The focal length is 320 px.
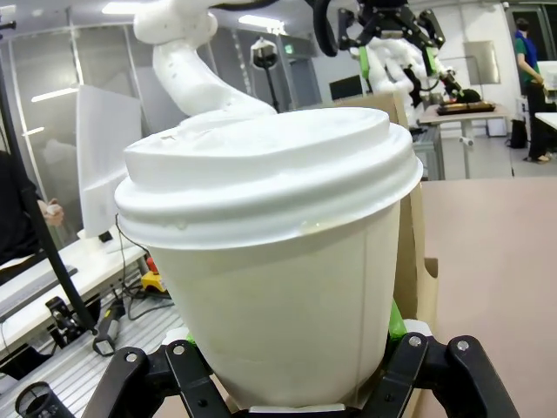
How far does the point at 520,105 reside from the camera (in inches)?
154.72

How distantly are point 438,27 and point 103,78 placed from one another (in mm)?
3174

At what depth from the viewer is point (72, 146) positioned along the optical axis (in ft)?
7.786

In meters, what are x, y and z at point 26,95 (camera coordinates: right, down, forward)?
(-2.085, -1.001, 1.879)

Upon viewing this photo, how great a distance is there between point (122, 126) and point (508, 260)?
105.4 cm

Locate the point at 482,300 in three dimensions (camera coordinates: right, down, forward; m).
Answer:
(0.218, 0.090, 0.281)

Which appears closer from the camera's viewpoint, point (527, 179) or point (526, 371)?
point (526, 371)

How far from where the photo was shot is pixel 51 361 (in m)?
0.563

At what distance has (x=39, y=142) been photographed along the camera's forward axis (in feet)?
6.772

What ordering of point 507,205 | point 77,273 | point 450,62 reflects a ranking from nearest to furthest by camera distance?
1. point 507,205
2. point 77,273
3. point 450,62

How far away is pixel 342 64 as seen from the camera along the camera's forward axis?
18.070 feet

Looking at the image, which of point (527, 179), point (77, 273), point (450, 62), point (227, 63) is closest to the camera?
point (527, 179)

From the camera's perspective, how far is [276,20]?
4.510 metres

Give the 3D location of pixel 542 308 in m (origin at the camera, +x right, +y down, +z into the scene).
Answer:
(0.270, 0.094, 0.232)

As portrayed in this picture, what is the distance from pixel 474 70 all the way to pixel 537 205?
5742mm

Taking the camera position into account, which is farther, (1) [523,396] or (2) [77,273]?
(2) [77,273]

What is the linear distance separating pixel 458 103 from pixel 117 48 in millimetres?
3174

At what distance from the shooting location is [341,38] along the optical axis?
367mm

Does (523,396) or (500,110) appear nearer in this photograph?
(523,396)

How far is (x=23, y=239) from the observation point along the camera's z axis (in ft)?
3.315

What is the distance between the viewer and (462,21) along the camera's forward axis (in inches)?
167.80

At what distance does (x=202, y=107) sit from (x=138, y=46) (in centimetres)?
317.5

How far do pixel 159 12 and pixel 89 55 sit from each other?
258.4cm
